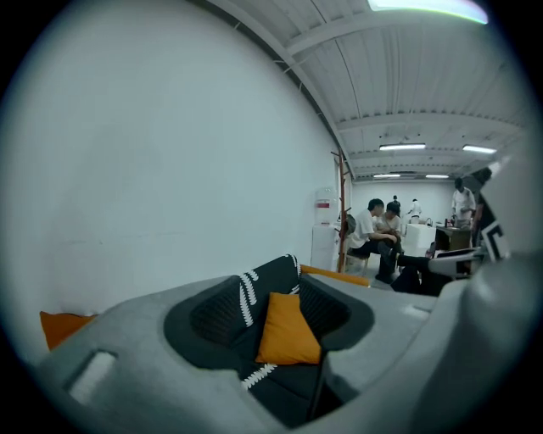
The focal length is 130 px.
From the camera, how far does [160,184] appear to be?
1.313 ft

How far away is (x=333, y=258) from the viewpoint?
1385 mm

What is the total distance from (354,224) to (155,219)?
1467mm

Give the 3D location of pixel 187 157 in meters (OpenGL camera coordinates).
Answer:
(-0.359, 0.250, -0.474)

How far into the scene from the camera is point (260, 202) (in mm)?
831

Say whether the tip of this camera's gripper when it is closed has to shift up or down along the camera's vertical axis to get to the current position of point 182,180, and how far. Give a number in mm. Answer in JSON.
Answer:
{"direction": "up", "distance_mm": 195}

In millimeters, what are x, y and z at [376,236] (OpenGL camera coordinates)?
(1452, -298, -1464)

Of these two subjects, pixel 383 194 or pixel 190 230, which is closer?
pixel 190 230

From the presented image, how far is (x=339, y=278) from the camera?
833 millimetres

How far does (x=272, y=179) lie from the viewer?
920mm

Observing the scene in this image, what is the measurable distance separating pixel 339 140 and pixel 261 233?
291.6cm

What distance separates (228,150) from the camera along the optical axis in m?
0.630

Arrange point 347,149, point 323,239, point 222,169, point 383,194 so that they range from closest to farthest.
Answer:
point 222,169 < point 323,239 < point 347,149 < point 383,194

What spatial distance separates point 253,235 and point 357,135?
339.2cm

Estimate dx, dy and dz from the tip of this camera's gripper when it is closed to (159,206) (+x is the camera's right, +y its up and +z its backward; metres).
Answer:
(-0.433, 0.085, -0.292)

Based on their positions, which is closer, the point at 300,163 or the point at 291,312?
the point at 291,312

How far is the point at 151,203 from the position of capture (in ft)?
1.236

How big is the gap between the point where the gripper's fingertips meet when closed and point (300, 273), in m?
1.061

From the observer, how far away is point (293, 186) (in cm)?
116.0

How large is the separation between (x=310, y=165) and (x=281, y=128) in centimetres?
62.0

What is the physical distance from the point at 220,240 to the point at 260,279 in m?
0.352

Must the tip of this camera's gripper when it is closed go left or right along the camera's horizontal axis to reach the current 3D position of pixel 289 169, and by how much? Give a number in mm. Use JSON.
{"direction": "right", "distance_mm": 160}

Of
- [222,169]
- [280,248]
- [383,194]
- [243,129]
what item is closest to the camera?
[222,169]

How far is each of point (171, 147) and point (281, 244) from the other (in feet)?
3.086

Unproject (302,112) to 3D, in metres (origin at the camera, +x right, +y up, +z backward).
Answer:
(0.400, 1.295, -1.343)

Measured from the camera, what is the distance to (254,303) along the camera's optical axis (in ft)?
2.112

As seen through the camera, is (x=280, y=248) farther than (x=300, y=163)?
No
